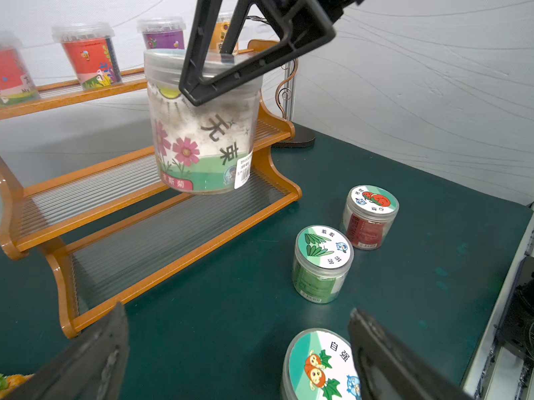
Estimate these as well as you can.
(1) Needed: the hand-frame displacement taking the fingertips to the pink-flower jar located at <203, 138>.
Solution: Left 2.6 cm, then up 4.6 cm, then forward 10.5 cm.
